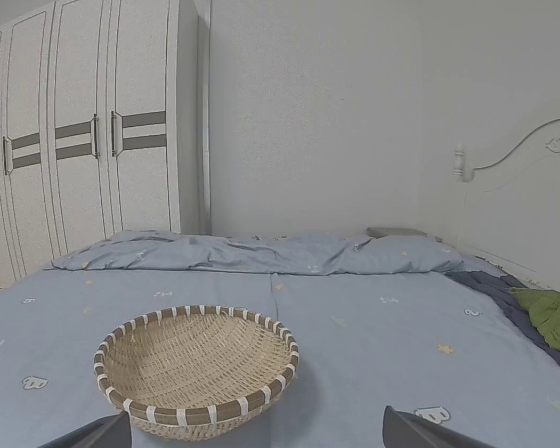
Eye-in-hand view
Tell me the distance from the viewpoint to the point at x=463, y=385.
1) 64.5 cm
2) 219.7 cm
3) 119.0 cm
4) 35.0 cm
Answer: 4
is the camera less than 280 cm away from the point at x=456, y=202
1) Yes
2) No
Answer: 1
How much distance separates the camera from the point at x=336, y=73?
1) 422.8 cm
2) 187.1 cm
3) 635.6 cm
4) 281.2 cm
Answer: 2
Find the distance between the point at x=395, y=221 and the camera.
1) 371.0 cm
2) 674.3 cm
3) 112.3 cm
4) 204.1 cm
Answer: 4
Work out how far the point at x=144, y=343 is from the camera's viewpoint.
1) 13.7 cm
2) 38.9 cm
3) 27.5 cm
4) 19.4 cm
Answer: 2
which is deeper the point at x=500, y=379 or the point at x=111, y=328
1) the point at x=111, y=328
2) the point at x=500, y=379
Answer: 1
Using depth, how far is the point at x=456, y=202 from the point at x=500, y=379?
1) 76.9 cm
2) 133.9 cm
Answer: 2
